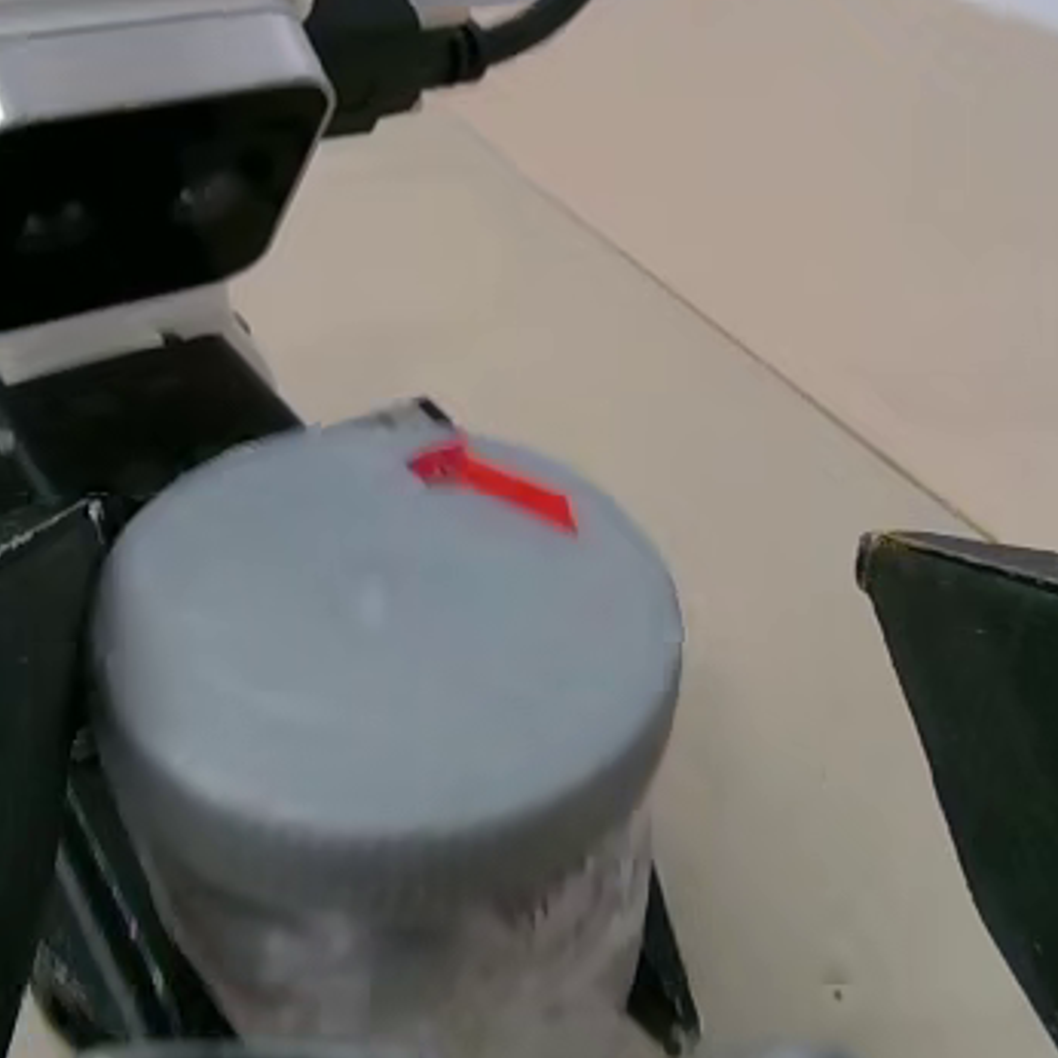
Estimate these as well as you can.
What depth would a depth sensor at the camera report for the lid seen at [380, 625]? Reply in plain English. The z-distance from the camera to the lid seen at [380, 625] is 8.9 cm.
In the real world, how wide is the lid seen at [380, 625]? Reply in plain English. The physical width of the lid seen at [380, 625] comes out to 4.3 cm.
